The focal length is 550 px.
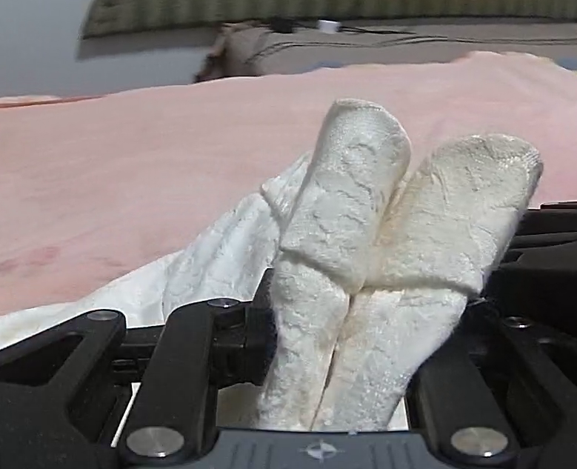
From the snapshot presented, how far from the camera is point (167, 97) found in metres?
0.645

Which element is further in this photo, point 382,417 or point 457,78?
point 457,78

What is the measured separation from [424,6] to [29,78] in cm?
117.5

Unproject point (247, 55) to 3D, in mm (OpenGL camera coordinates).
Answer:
(-93, 393, -1185)

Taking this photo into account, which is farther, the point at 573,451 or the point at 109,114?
the point at 109,114

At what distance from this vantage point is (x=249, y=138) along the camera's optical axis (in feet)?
1.714

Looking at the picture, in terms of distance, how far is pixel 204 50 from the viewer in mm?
1454

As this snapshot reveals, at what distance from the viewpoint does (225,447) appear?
0.067 meters

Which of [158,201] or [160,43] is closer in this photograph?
[158,201]

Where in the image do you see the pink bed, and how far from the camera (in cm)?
[30, 189], 42.2 cm

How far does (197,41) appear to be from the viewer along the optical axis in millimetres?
1438

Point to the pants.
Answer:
(225, 262)

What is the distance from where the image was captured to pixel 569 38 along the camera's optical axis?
4.752ft

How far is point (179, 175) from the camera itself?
448 mm

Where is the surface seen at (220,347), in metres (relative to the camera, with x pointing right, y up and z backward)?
(-0.012, -0.019, -0.093)

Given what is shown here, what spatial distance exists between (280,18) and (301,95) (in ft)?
2.839

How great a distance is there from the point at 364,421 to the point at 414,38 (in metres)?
1.427

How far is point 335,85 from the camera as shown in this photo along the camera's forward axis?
688 millimetres

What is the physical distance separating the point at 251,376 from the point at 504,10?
71.95 inches
